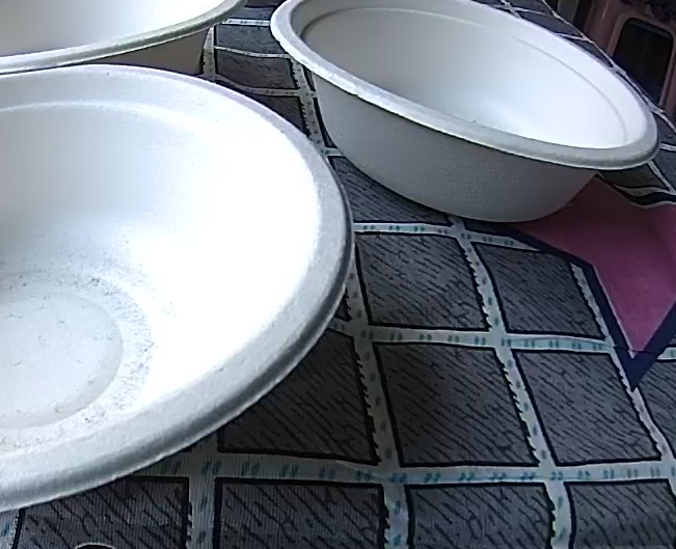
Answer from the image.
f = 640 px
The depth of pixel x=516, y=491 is 5.2 inches.
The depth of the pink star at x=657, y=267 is 8.4 inches.
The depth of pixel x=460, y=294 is 7.0 inches.
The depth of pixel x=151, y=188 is 6.0 inches.
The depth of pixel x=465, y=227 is 8.0 inches.
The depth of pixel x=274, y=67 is 10.9 inches.
